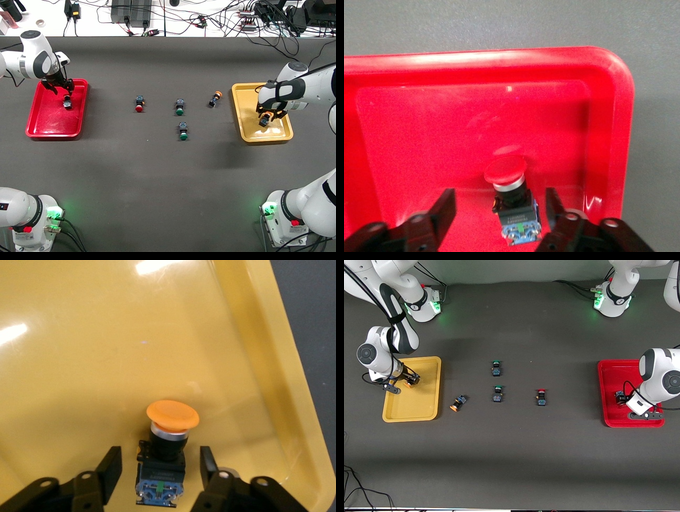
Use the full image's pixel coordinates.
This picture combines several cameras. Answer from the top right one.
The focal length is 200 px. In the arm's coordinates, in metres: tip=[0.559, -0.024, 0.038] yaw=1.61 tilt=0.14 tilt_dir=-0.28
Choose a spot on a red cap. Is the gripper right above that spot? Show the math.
Red cap: at (505, 169)
Going straight down, the gripper lands at: (502, 199)
Gap right in the picture ~ 0.003 m
Gap up in the picture ~ 0.023 m
Picture right, in the arm's axes = (cos(yaw), sin(yaw)) = (cos(1.61), sin(1.61)) = (-0.039, 0.999)
Picture up, in the arm's axes = (-sin(yaw), cos(yaw)) = (-0.999, -0.039)
Move = gap right * picture right + gap up * picture up = 0.003 * (-0.039, 0.999) + 0.023 * (-0.999, -0.039) = (-0.023, 0.002) m
New position = tip + move = (0.559, -0.024) + (-0.023, 0.002) = (0.536, -0.022) m
Length of the move = sqrt((-0.023)**2 + 0.002**2) = 0.023 m
Lined up (within 0.02 m)? 0.023 >= 0.02, so no
